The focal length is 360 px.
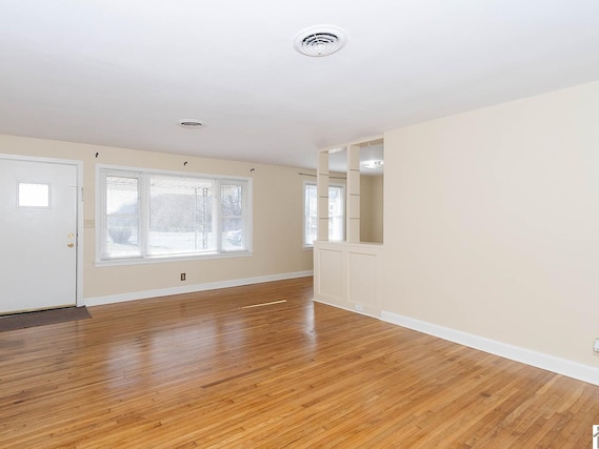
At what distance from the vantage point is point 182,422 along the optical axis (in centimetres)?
215

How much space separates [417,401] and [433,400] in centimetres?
11

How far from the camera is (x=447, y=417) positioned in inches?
88.9

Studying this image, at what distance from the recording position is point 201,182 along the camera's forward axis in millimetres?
6054

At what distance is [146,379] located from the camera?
2.71 metres

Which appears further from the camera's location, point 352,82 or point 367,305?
point 367,305

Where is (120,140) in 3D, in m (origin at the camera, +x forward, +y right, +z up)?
(4.61, -2.36, 1.11)

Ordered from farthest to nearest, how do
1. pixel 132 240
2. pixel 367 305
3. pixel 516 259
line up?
pixel 132 240, pixel 367 305, pixel 516 259

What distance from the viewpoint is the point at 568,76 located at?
8.79ft

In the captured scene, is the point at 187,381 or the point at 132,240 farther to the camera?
the point at 132,240

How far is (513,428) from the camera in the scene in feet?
7.09

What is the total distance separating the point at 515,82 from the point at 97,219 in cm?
511

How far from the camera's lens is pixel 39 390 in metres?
2.50

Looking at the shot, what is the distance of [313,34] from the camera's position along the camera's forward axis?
200cm

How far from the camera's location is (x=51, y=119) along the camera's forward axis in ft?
11.9

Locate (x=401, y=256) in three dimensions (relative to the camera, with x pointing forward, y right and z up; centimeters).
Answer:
(418, 117, -36)

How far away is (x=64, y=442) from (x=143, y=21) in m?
2.32

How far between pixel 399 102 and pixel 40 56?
272cm

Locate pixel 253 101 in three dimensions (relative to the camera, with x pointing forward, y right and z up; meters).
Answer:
(3.13, -0.41, 1.08)

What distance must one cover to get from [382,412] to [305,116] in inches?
105

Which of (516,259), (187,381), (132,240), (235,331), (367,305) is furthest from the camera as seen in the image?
(132,240)

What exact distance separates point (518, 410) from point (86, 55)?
11.7 ft

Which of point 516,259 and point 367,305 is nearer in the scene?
point 516,259
